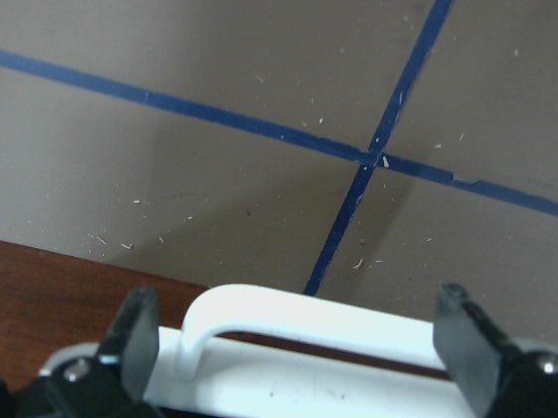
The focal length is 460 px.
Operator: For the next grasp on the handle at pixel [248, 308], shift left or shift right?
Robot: Left.
